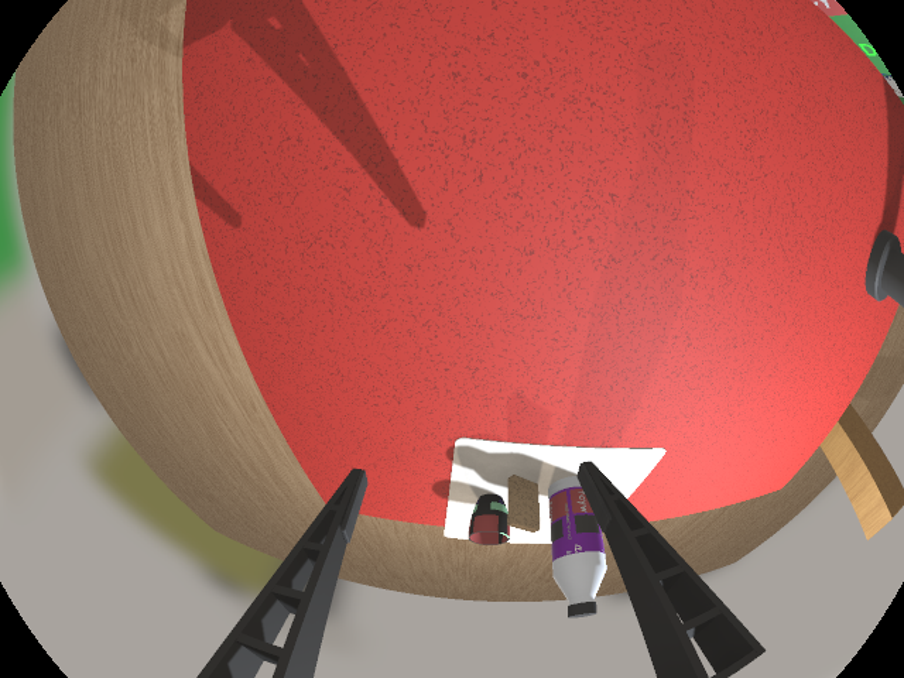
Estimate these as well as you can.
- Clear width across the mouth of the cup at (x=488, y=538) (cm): 4.6 cm
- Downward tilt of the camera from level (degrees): 56 deg
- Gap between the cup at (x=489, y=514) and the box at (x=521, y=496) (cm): 3.1 cm
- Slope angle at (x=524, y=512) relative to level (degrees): 90 deg
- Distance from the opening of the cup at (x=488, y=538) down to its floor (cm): 4.9 cm
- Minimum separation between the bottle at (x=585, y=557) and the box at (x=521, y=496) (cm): 1.7 cm
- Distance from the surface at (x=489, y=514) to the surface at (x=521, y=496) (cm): 5.0 cm
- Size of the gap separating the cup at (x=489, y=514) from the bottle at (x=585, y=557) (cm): 5.0 cm
